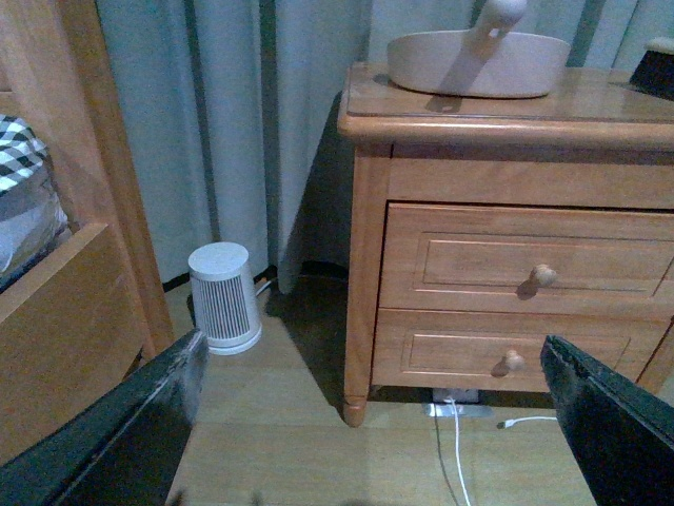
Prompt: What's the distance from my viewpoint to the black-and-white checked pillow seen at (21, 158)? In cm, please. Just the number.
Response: 36.9

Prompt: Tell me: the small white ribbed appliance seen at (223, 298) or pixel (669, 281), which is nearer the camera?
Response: pixel (669, 281)

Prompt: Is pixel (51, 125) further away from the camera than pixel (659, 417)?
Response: yes

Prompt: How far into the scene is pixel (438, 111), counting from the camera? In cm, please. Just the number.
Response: 40.9

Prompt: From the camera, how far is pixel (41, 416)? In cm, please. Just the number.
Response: 35.3

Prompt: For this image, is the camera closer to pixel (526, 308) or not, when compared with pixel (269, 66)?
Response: yes

